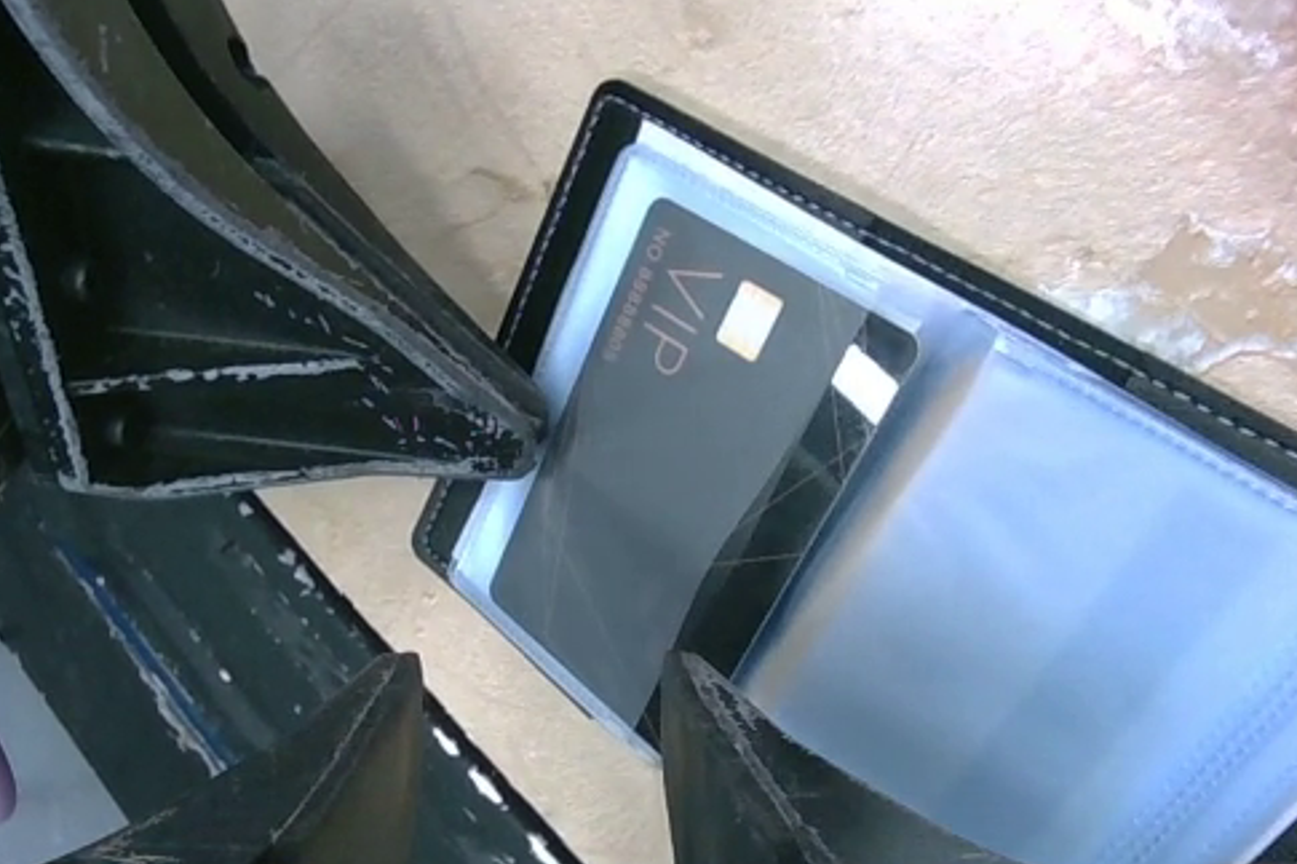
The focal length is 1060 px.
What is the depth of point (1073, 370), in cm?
15.1
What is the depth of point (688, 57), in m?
0.178
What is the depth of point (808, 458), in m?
0.170
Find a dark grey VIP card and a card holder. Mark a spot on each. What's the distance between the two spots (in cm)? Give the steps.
Dark grey VIP card: pixel (718, 349), depth ≈ 17.8 cm
Card holder: pixel (1151, 720), depth ≈ 14.6 cm
Difference across the image ≈ 8.0 cm
Depth difference = 17.8 − 14.6 = 3.2 cm
Total distance = √(difference across the image² + depth difference²) = √(8.0² + 3.2²) = 8.6 cm
